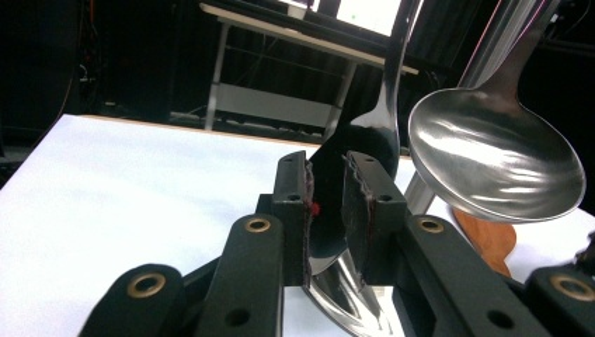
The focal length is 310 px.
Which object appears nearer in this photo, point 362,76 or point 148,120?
point 148,120

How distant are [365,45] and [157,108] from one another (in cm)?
109.5

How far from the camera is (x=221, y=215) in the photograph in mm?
249

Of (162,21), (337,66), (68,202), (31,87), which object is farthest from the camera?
(337,66)

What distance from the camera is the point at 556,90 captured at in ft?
3.872

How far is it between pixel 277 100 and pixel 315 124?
0.283 meters

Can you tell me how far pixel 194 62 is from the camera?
183.6cm

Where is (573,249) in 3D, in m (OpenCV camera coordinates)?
(0.355, 0.104, 0.390)

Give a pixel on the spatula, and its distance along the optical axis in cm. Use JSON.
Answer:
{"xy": [491, 242], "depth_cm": 32.9}

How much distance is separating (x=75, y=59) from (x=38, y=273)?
4.443 ft

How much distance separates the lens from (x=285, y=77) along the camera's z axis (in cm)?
183.9

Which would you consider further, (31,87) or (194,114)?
(194,114)

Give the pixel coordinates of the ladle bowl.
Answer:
(494, 157)

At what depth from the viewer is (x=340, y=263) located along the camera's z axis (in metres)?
0.225

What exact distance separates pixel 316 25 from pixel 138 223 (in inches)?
39.28

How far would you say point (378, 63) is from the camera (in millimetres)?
1376

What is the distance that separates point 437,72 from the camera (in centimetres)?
148.3

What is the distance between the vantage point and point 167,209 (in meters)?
0.236

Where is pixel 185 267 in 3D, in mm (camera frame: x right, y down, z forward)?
(-71, 63, 193)
